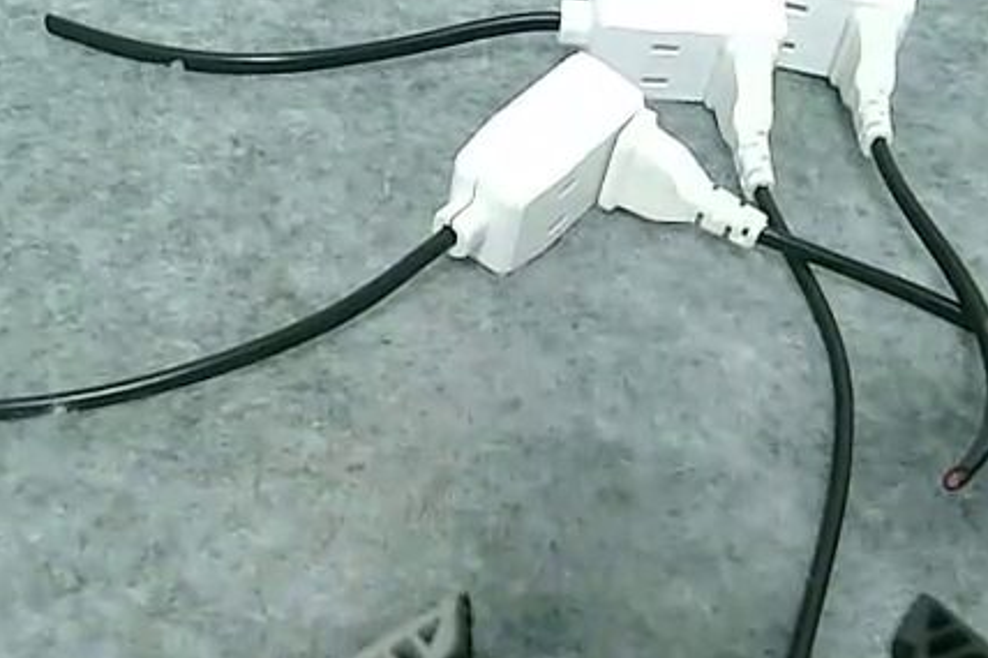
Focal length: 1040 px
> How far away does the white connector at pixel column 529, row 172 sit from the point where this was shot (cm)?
Approx. 22.0 cm.
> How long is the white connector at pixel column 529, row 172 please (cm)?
Approx. 5.7 cm.
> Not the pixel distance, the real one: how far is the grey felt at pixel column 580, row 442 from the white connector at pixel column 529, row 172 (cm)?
Approx. 5.8 cm.
